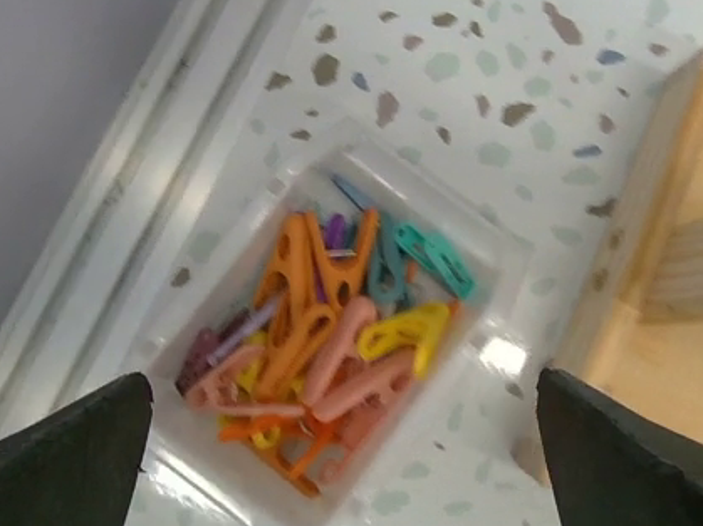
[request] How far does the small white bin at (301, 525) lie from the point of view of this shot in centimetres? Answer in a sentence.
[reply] From where the picture was taken, the small white bin is about 28.6 centimeters away.
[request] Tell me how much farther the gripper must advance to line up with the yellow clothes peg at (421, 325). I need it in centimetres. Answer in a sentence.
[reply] For the fingertips to be even with the yellow clothes peg at (421, 325), the arm must advance 11.0 centimeters.
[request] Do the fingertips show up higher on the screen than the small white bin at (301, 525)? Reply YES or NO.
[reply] YES.
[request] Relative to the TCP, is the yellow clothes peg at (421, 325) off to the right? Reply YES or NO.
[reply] YES
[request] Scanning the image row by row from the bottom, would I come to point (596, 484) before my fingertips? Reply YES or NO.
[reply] YES.
